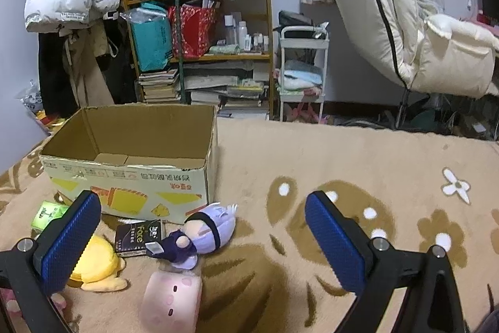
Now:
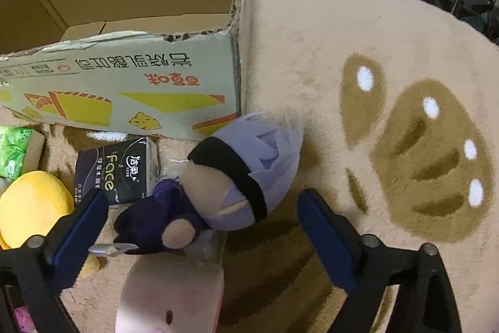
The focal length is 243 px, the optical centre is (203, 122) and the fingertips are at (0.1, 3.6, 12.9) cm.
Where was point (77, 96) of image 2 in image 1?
[129, 192]
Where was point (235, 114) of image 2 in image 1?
[206, 205]
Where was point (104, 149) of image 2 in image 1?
[135, 224]
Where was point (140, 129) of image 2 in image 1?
[156, 216]
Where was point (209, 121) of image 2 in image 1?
[193, 209]
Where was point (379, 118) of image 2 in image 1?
[291, 208]
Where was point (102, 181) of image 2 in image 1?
[135, 238]
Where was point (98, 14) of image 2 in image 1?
[124, 150]
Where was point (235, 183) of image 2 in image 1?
[205, 222]
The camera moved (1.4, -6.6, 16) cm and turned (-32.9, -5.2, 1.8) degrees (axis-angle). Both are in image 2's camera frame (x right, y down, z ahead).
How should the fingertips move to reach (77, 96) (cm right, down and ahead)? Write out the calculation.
Same point in image 1: (129, 192)
Lens distortion: significant, but it mostly cancels in the depth
Corrected for the turn = (129, 192) rotated by (32.9, 5.2, -1.8) degrees = (153, 50)
Parallax in x = 153 − 77 = 76 px
Pixels from centre = 153 − 203 = -50 px
Depth = (focal length × move right − pixels from centre × move ahead) ÷ parallax = (243 × 1.4 − (-50) × 16) ÷ 76 = (340.2 − (-800)) ÷ 76 = 1140.2 ÷ 76 = 15.0 cm
Right of the camera ≈ -8.6 cm
Down from the camera ≈ -1.8 cm
Offset = (right, down, depth) − fingertips = (-8.6, -1.8, 15.0) − (0.1, 3.6, 12.9) = (-8.7, -5.4, 2.1) cm
Is that point where the fingertips would close? no
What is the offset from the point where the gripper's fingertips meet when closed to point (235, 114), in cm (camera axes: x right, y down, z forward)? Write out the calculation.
Same point in image 1: (206, 205)
Lens distortion: too large to triangulate
Depth ≈ 13.5 cm
Right of the camera = (x − centre x) × depth ÷ focal length = (235 − 203) × 13.5 ÷ 243 = 1.8 cm
Down from the camera = (y − centre y) × depth ÷ focal length = (114 − 122) × 13.5 ÷ 243 = -0.4 cm
Offset = (right, down, depth) − fingertips = (1.8, -0.4, 13.5) − (0.1, 3.6, 12.9) = (1.7, -4.0, 0.6) cm
Is that point where the fingertips would close? no
